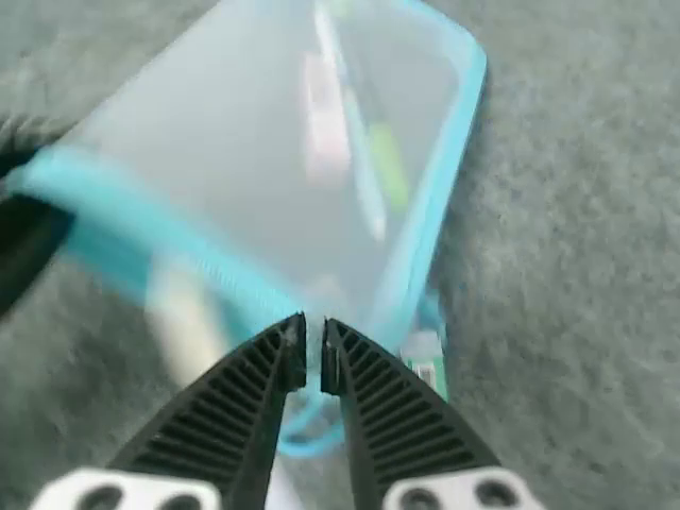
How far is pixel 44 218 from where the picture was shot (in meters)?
0.135

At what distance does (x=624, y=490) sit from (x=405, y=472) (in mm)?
202

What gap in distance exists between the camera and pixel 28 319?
0.225 metres

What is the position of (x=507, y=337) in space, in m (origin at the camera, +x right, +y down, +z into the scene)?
(0.079, 0.041, 0.240)

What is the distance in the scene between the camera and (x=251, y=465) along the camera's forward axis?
8.7 cm

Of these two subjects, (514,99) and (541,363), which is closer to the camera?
(541,363)

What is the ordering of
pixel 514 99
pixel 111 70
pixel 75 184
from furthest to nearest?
pixel 514 99 → pixel 111 70 → pixel 75 184

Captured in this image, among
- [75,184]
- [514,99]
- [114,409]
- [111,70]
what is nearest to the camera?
[75,184]

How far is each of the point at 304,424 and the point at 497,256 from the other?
0.421 ft

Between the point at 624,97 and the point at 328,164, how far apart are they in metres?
0.187

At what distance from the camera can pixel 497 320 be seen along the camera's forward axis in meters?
0.242

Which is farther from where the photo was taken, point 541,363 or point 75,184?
point 541,363

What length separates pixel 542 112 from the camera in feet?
0.904

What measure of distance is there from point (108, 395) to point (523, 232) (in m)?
0.219

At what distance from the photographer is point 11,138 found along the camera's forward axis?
0.140 m

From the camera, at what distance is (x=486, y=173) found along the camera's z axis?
0.262 m

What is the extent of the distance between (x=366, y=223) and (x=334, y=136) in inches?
1.83

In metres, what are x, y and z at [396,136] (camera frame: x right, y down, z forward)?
(0.024, -0.063, 0.252)

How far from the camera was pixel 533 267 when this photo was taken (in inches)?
9.87

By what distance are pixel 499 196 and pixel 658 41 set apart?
6.18 inches

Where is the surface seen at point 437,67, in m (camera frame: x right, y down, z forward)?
(0.050, -0.108, 0.275)

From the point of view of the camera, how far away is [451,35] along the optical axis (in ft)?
0.925

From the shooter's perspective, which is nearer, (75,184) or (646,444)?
(75,184)
